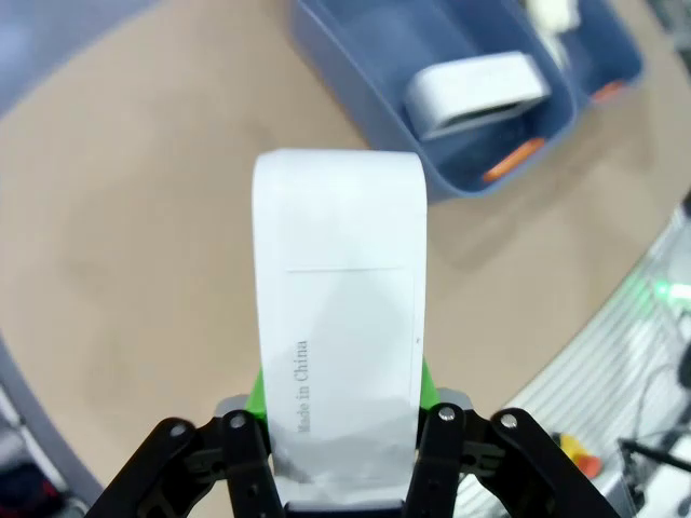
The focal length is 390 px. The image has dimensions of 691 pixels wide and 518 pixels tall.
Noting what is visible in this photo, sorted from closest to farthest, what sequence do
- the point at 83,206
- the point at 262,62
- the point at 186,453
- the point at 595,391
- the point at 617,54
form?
the point at 186,453 → the point at 83,206 → the point at 262,62 → the point at 617,54 → the point at 595,391

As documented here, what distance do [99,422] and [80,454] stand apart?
0.180 feet

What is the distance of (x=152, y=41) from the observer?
33.8 cm

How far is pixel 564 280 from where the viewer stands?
424 mm

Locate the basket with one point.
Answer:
(356,54)

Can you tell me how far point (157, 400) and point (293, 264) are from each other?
320 millimetres

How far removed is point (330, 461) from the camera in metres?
0.11

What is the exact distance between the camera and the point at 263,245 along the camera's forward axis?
0.10m

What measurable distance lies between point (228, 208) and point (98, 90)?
0.20 meters

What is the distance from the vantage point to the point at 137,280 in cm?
33.8

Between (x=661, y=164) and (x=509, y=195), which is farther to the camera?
(x=661, y=164)

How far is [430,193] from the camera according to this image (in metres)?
0.34

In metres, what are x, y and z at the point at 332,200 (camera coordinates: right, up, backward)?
(-0.003, 0.017, -0.102)

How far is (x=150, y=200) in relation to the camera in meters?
0.34

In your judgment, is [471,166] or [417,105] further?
[471,166]

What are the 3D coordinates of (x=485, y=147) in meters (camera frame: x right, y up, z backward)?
(0.154, 0.129, -0.400)

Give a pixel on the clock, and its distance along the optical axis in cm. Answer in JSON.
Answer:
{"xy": [475, 92], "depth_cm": 31.3}

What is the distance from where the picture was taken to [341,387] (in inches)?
4.24

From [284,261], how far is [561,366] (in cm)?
65.8
